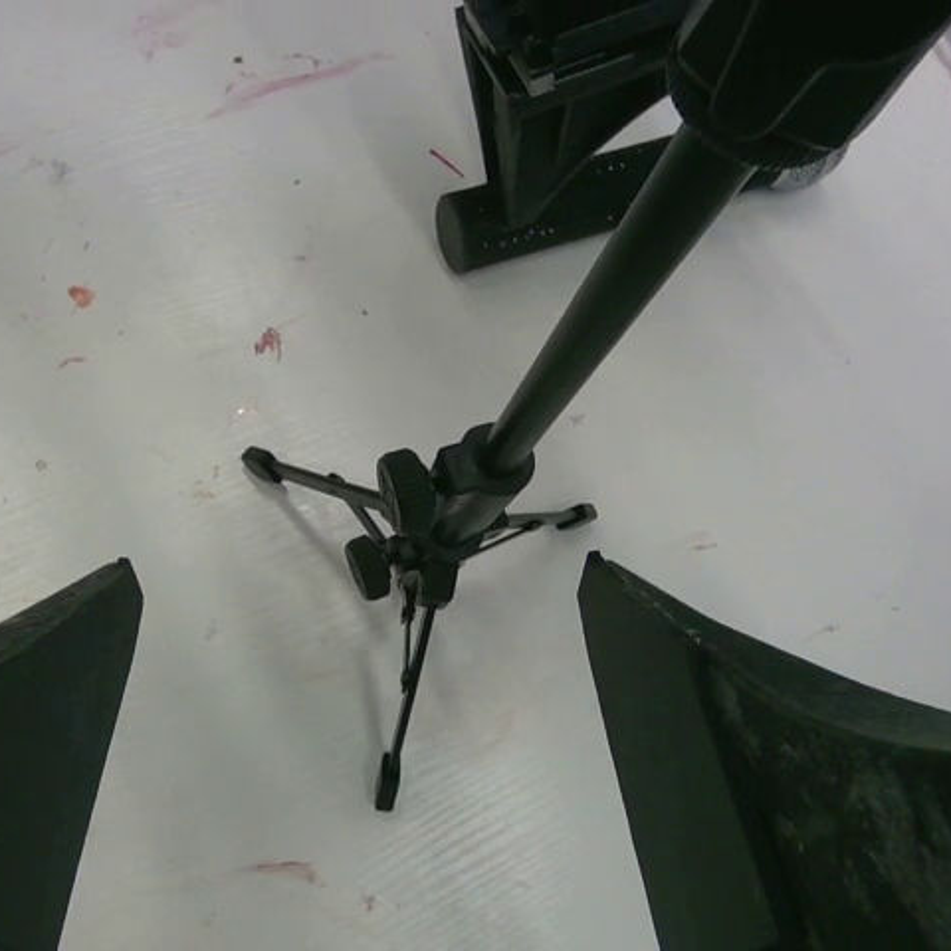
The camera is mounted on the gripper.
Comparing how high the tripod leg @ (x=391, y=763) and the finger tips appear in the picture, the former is lower.
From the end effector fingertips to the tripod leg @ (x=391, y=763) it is 19 cm.
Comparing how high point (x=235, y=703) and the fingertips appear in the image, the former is lower.
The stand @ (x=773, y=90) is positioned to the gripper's right.
